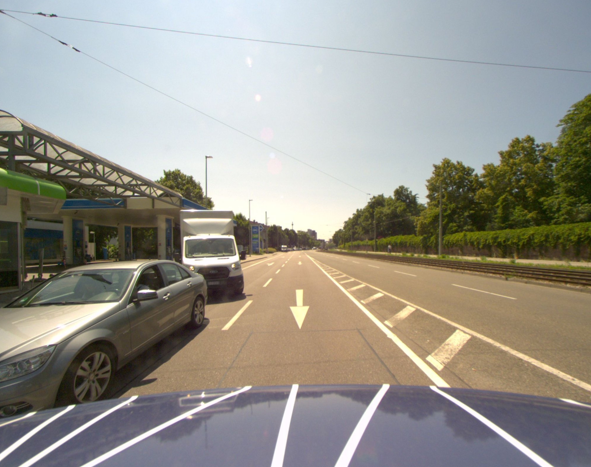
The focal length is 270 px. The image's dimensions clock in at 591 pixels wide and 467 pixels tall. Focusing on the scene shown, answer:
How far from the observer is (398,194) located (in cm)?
7447

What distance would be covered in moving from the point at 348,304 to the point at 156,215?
75.4 ft

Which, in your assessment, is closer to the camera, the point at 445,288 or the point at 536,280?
the point at 445,288

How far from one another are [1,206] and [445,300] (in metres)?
12.6

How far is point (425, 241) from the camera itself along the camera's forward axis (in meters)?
43.4

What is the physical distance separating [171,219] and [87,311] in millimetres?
24494

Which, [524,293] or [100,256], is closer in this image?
[524,293]

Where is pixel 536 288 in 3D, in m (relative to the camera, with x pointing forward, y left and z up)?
(9.99, -9.11, -2.09)

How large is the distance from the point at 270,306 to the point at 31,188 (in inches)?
342

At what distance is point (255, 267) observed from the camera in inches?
952

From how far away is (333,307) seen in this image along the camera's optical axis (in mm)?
7310

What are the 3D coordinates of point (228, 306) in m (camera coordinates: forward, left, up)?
(7.98, 2.00, -2.20)

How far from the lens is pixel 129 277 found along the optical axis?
390cm

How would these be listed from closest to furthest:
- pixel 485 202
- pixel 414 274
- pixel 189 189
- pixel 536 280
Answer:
1. pixel 536 280
2. pixel 414 274
3. pixel 485 202
4. pixel 189 189

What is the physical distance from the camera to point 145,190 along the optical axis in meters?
19.7

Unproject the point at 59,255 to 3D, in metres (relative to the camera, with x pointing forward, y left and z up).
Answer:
(30.35, 26.69, -2.52)

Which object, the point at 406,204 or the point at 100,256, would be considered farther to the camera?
the point at 406,204

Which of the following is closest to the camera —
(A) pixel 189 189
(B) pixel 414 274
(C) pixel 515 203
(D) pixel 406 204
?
(B) pixel 414 274

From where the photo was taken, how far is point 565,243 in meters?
21.1

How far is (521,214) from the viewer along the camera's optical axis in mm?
33365

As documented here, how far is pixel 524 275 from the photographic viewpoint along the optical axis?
563 inches

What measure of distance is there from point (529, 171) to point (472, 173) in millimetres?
10532

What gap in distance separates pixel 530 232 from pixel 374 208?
56.6m
